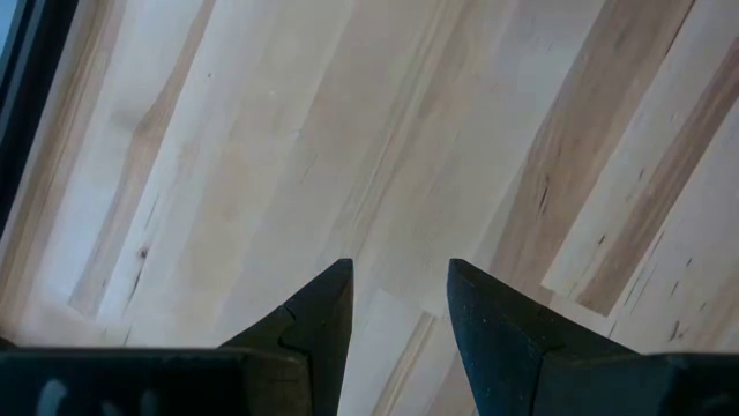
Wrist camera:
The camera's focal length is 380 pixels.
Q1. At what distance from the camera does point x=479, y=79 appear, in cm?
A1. It's 22.6 centimeters away.

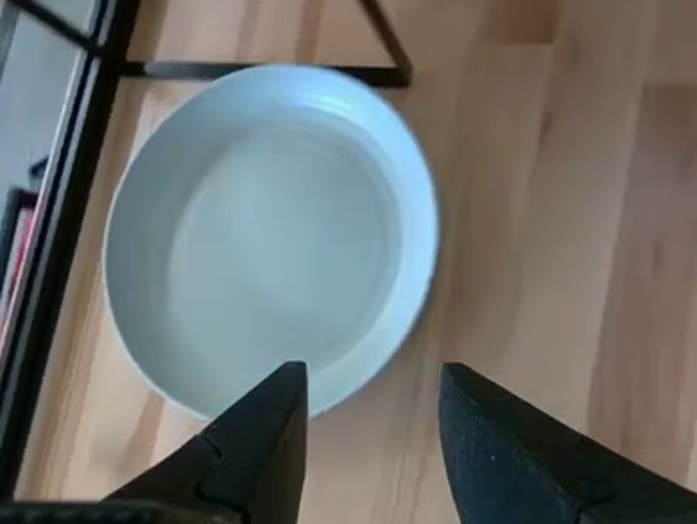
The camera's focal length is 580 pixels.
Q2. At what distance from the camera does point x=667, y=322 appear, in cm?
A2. It's 26.4 centimeters away.

